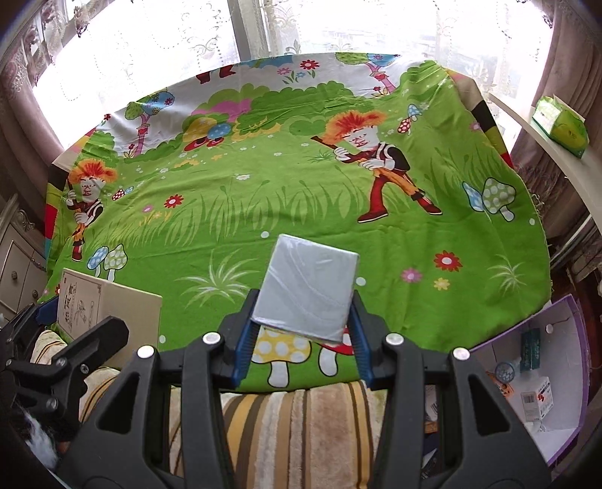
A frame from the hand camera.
### The spot at (412, 192) or the spot at (284, 66), which one's closer?
The spot at (412, 192)

### Distance between the spot at (282, 96) and the spot at (451, 158) please
36.6 cm

### Estimate depth: the spot at (451, 158).
28.3 cm

